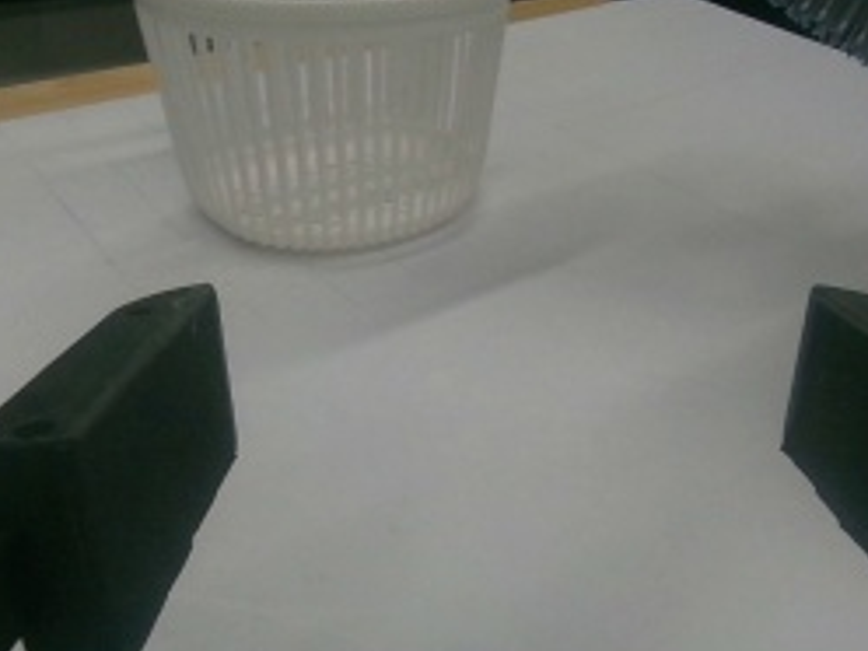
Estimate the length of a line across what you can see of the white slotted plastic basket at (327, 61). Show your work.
True span ~ 12.1 cm
Edges: (166, 106), (491, 106)
Span in pixels = 491 - 166 = 325 px
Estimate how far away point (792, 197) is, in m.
0.372
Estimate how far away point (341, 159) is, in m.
0.269
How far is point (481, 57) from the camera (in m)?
0.278
